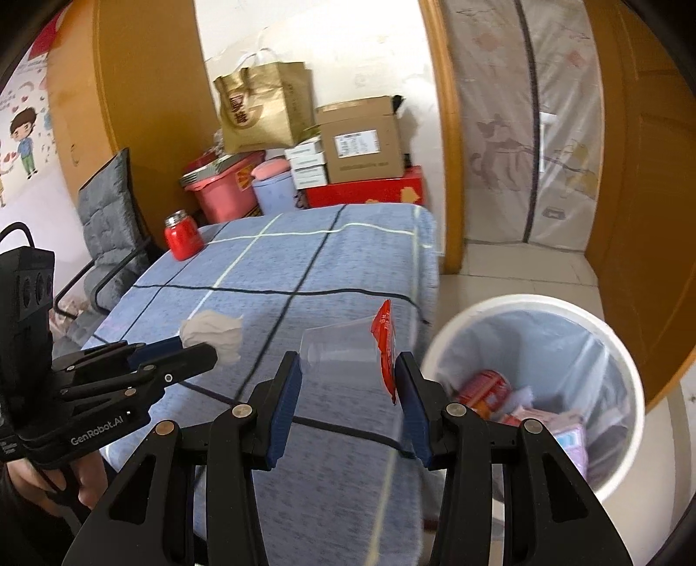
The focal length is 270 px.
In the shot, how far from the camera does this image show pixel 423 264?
1.252 ft

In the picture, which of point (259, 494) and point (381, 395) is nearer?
point (259, 494)

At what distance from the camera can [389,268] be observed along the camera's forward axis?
34.5cm

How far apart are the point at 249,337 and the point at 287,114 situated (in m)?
0.73

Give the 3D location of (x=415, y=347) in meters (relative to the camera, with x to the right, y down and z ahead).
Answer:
(0.069, 0.054, 0.258)

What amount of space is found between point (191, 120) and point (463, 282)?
53.51 inches

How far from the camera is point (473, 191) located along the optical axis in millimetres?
1108

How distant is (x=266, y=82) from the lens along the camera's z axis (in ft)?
1.98

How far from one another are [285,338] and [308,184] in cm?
71.5

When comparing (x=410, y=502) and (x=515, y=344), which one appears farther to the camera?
(x=515, y=344)

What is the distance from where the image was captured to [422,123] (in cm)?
76.4

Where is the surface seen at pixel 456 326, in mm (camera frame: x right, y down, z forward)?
(110, 33, 248)

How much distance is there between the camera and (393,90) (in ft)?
2.34

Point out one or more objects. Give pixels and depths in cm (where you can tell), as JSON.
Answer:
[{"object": "white bin", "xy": [627, 374]}, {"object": "red jar", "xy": [183, 235], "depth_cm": 50.5}, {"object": "clear plastic cup", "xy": [339, 352]}, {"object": "red wrapper", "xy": [385, 348], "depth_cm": 10.0}]

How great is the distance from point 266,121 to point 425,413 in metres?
0.90

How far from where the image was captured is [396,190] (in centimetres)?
80.0

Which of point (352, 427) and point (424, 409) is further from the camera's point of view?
point (352, 427)

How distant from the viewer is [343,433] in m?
0.19
